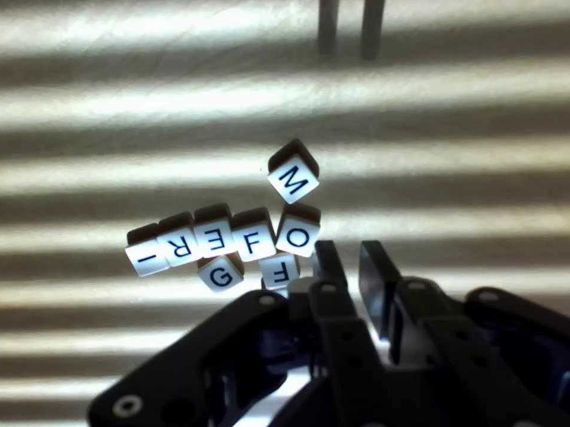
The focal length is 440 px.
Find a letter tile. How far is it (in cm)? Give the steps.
Pixel: (253, 242)
Edge pixels: (246, 210), (261, 259)
Size in the image = sqrt((261 - 246)^2 + (259 - 210)^2) = 51 px
Actual size: about 2.6 cm
Depth = focal length * actual size / size in the image = 440 * 2.6 / 51 = 22.4 cm
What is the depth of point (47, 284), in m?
0.241
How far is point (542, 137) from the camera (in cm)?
20.0
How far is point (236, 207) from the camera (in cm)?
22.0
